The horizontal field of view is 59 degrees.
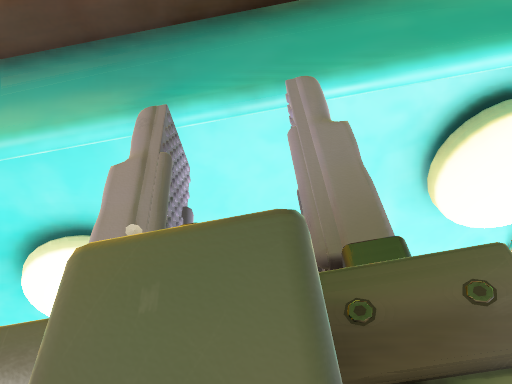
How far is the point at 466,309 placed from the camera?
0.215 feet

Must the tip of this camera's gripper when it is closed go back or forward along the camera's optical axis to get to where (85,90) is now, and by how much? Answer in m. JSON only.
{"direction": "forward", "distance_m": 0.046}

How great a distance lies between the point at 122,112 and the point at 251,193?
14.7 cm

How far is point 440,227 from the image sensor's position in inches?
13.99

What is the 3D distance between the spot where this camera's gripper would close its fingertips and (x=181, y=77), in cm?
5.4

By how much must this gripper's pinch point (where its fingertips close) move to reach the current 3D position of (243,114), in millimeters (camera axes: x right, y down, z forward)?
(2, -9, 29)

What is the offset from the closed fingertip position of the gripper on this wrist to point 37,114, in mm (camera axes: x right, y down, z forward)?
(-86, -10, 37)

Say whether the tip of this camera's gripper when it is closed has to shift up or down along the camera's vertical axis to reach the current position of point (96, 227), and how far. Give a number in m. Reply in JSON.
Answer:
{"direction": "down", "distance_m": 0.031}

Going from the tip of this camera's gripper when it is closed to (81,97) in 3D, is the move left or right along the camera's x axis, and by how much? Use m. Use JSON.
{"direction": "left", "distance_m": 0.069}

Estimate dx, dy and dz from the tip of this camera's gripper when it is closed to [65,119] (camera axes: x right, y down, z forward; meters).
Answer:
(-0.071, -0.007, 0.029)

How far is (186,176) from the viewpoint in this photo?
157 mm

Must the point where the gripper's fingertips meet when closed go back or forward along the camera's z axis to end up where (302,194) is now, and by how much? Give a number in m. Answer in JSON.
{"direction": "back", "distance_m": 0.050}

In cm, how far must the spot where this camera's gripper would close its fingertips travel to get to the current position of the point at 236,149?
13.5

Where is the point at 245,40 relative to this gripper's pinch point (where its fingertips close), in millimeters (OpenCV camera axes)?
(3, -48, 56)

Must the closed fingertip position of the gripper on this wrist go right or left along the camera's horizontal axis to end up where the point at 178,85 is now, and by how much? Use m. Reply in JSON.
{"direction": "left", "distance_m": 0.025}

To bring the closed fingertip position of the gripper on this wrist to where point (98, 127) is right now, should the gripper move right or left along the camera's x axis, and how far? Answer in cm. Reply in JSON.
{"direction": "left", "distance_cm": 5.7}

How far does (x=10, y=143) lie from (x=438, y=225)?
29.9 centimetres

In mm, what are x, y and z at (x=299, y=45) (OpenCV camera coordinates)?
(19, -65, 199)

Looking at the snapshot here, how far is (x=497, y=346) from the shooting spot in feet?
0.199

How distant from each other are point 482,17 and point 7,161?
0.901 feet
